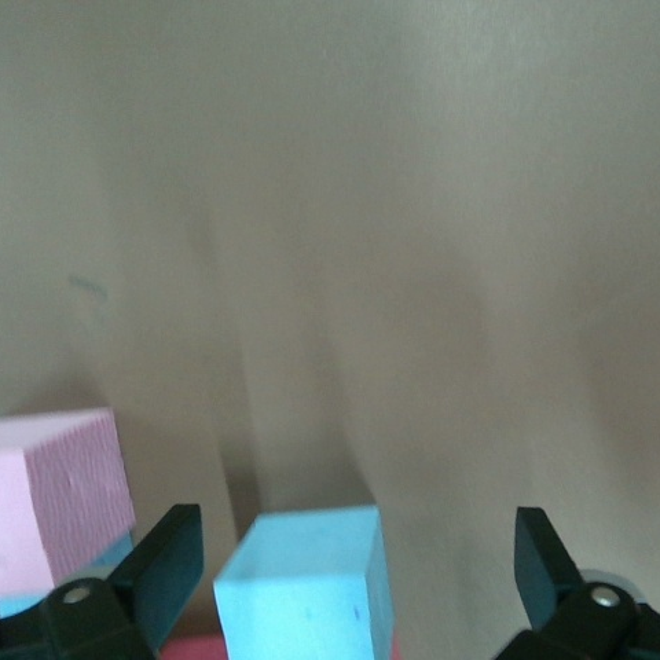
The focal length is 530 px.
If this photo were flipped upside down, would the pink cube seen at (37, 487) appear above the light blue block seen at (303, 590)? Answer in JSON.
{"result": "no"}
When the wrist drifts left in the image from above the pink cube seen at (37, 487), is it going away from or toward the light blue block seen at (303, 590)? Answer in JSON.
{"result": "away from"}
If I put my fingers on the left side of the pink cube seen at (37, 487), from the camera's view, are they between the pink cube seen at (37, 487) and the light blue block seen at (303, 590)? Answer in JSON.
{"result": "no"}
